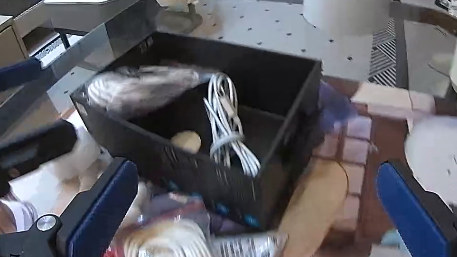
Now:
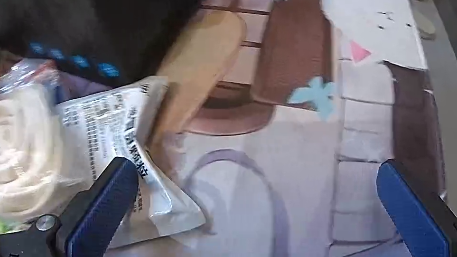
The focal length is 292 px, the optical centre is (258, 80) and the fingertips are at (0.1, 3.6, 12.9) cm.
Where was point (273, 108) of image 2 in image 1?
[370, 246]
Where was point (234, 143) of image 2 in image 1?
out of view
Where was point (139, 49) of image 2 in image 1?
[270, 202]
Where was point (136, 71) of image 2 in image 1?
[267, 219]
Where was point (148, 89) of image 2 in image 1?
[277, 241]
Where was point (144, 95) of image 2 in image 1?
[274, 245]
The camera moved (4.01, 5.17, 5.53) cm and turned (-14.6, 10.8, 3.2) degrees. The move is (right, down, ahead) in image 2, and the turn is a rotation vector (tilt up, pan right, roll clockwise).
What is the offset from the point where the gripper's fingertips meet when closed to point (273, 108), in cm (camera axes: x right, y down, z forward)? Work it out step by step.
Match in image 1: (370, 246)
Lens distortion: too large to triangulate
Depth ≈ 14.9 cm
Right of the camera = (x - centre x) · depth / focal length = (273 - 258) · 14.9 / 292 = 0.8 cm
Down from the camera = (y - centre y) · depth / focal length = (108 - 80) · 14.9 / 292 = 1.4 cm
Offset = (right, down, depth) - fingertips = (0.8, 1.4, 14.9) - (0.1, 3.6, 12.9) = (0.7, -2.2, 2.0) cm
If I closed now, would that point be between the fingertips? no
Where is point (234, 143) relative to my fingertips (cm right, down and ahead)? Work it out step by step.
Match in image 1: out of view, so can't triangulate
Depth ≈ 13.5 cm
Right of the camera = (x - centre x) · depth / focal length = (234 - 258) · 13.5 / 292 = -1.1 cm
Down from the camera = (y - centre y) · depth / focal length = (143 - 80) · 13.5 / 292 = 2.9 cm
Offset = (right, down, depth) - fingertips = (-1.1, 2.9, 13.5) - (0.1, 3.6, 12.9) = (-1.2, -0.7, 0.6) cm
If I closed now, would that point be between the fingertips? maybe
